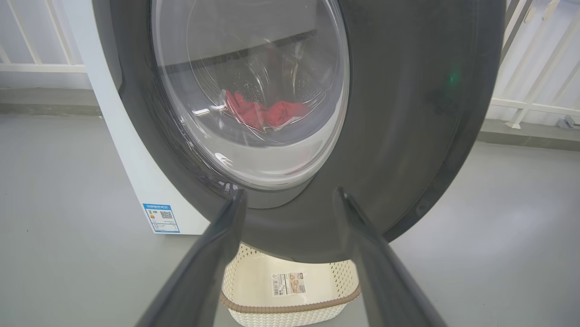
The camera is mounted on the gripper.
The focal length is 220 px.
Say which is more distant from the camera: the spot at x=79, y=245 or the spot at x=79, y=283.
the spot at x=79, y=245

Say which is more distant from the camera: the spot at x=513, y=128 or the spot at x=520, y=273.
the spot at x=513, y=128

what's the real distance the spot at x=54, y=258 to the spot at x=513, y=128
222.4 centimeters

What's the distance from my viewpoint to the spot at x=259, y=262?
56.1 centimeters

